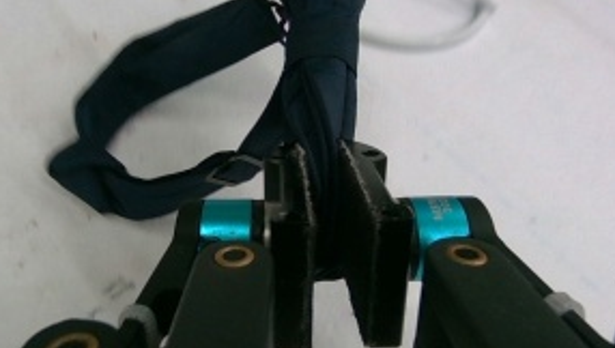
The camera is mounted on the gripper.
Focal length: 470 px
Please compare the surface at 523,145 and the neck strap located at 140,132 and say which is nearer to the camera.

neck strap located at 140,132

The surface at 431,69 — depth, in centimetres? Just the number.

23.2

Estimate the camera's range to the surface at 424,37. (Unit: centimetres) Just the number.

24.3

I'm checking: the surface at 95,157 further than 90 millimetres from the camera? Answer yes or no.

yes

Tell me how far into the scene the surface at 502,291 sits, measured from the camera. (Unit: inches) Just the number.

2.5

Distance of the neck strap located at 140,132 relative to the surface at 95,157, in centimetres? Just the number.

2.0

